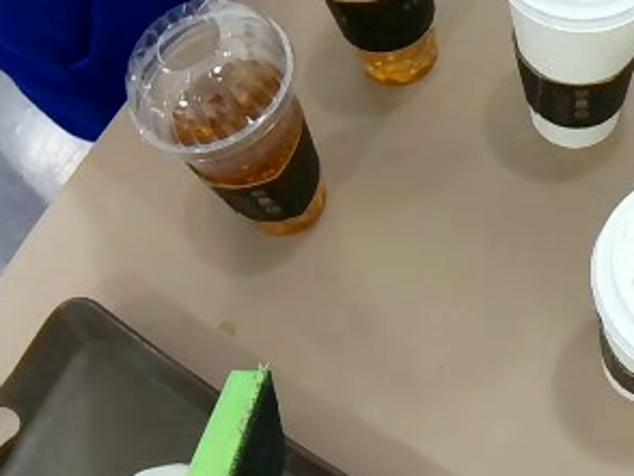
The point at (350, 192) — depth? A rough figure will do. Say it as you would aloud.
five hundred twenty-eight millimetres
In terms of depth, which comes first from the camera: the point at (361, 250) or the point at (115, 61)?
the point at (361, 250)
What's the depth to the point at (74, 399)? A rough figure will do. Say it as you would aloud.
five hundred twenty-three millimetres
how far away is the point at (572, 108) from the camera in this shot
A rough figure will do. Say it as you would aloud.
four hundred forty-one millimetres
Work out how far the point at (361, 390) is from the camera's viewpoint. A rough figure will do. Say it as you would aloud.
four hundred seventy-five millimetres
